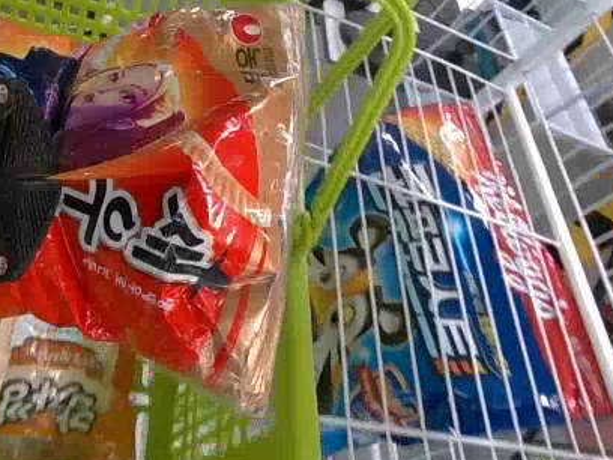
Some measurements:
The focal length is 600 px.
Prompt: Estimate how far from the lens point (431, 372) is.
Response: Around 42.9 centimeters.

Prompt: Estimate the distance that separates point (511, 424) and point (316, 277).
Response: My estimate is 18.4 centimeters.

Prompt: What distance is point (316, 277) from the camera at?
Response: 51.5 centimeters.

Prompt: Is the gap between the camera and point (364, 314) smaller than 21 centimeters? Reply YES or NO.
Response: NO

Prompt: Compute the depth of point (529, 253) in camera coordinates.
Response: 47.5 centimeters or so.

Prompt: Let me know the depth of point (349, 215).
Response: I'd estimate 50.5 centimeters.

